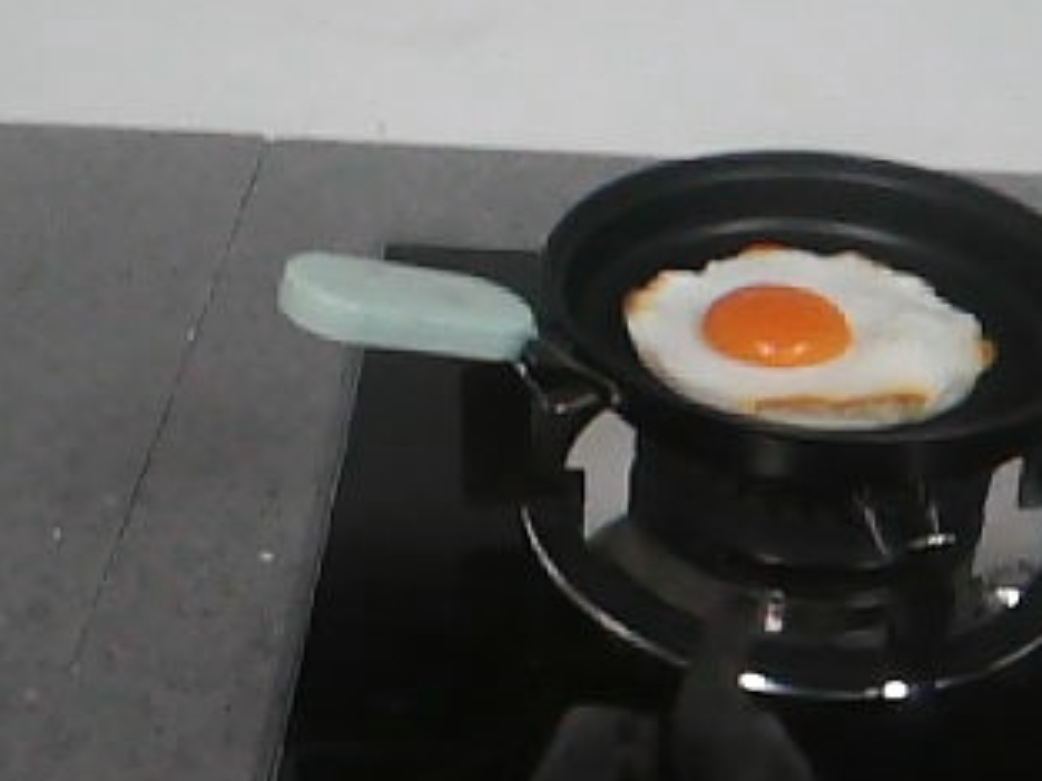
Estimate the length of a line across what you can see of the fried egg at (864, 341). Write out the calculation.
Physical size ≈ 10.6 cm
Edges: (627, 323), (994, 351)
Size in the image = √((994 − 627)² + (351 − 323)²) = 368 px
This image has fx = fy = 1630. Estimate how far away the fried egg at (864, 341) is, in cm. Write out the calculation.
Distance = focal length × physical size ÷ size in the image = 1630 × 10.6 ÷ 368 = 47.0 cm
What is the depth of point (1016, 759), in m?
0.43
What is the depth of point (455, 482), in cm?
51.6
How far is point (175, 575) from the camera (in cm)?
47.5
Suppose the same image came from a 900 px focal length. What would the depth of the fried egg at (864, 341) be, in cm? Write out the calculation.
Distance = focal length × physical size ÷ size in the image = 900 × 10.6 ÷ 368 = 25.9 cm
